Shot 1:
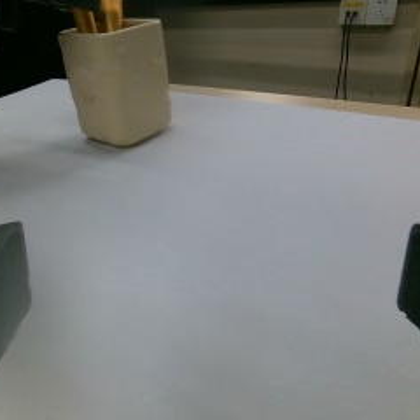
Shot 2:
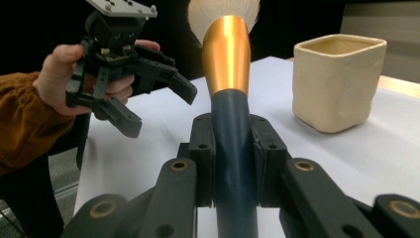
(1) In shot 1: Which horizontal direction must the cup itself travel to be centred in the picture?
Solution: right
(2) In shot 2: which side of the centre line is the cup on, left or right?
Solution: right
